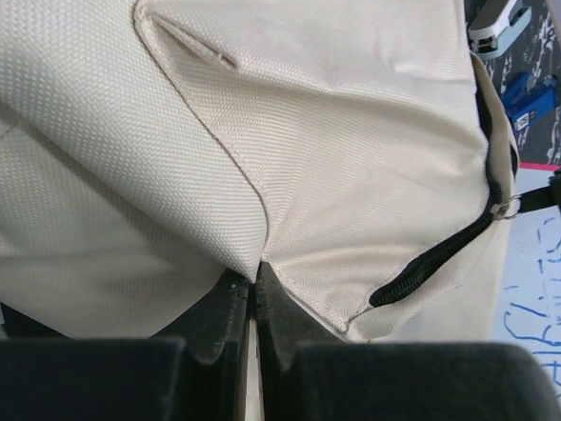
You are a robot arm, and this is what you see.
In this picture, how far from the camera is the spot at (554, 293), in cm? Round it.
about 40 cm

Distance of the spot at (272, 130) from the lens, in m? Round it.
about 0.14 m

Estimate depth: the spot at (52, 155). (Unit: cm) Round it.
about 10 cm

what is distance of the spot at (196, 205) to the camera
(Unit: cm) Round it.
about 11 cm

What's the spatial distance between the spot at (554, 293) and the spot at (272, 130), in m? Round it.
about 0.39 m

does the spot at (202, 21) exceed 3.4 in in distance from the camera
yes

